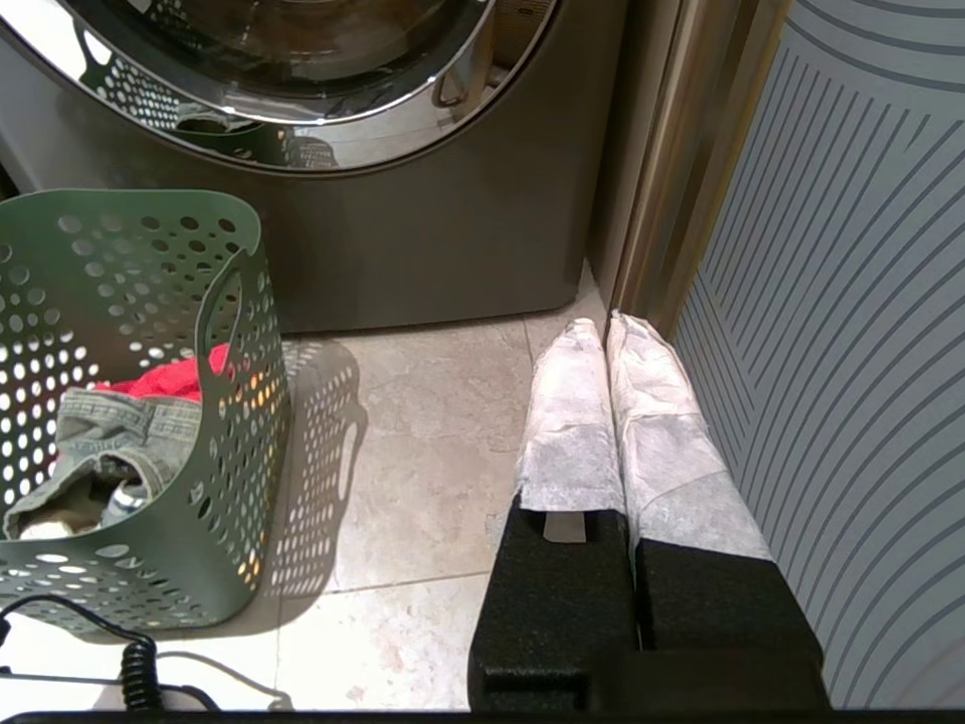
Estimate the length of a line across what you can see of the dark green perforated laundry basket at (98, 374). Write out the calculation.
Actual size ~ 40.9 cm
Opposite edges: (98, 190), (98, 611)
Apparent size = 611 - 190 = 421 px
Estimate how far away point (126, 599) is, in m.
0.562
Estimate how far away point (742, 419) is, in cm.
41.8
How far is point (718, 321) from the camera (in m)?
0.443
